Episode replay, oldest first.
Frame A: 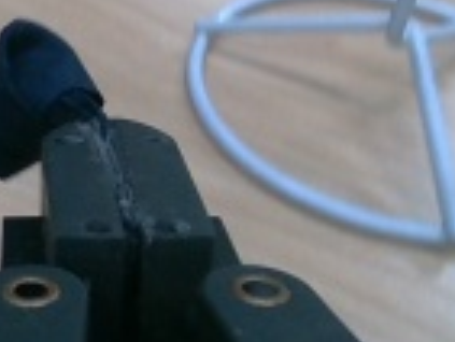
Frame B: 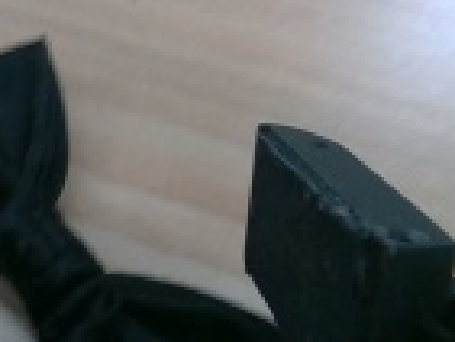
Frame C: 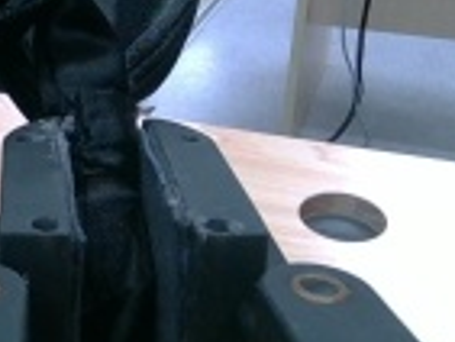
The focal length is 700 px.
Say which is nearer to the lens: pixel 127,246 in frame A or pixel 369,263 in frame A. Pixel 127,246 in frame A.
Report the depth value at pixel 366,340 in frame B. Roughly 7.8 cm.
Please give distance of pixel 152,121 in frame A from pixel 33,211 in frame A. Roughly 5.6 cm.
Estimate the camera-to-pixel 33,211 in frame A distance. Roughly 19.8 cm.
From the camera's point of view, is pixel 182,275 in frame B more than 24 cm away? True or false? False.
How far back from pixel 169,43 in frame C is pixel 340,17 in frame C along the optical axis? Roughly 143.2 cm.
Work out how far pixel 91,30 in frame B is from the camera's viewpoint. Roughly 17.6 cm.
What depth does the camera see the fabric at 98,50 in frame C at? Roughly 11.6 cm.
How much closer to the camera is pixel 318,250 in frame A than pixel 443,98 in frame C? 181.6 cm.
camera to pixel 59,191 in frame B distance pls Roughly 14.4 cm.
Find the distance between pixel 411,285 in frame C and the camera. Roughly 40.7 cm.
